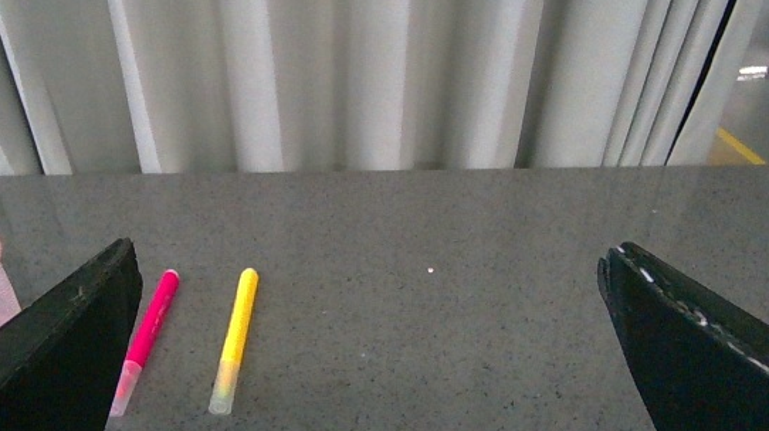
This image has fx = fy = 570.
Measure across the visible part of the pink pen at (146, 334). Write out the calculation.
Physical span ≈ 13.1 cm
Endpoints: (111, 416), (174, 271)
Span in pixels = sqrt((174 - 111)^2 + (416 - 271)^2) = 158 px
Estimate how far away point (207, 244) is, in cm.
55.3
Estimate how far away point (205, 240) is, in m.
0.56
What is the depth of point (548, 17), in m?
0.61
